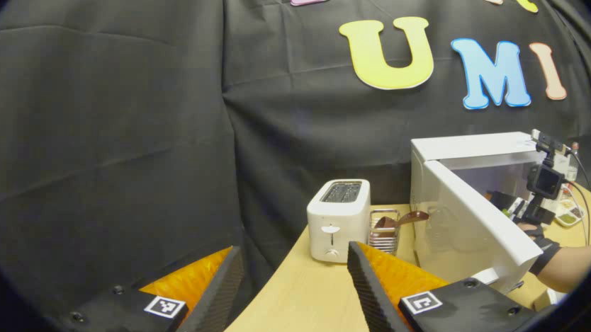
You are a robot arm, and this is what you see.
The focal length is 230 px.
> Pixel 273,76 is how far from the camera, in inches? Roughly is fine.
Seen from the camera, pixel 273,76 lies at a depth of 31 inches.
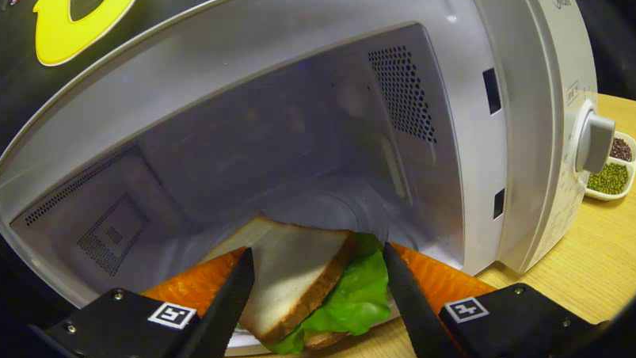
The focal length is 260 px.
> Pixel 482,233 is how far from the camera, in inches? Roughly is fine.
Seen from the camera, pixel 482,233 lies at a depth of 5 inches.
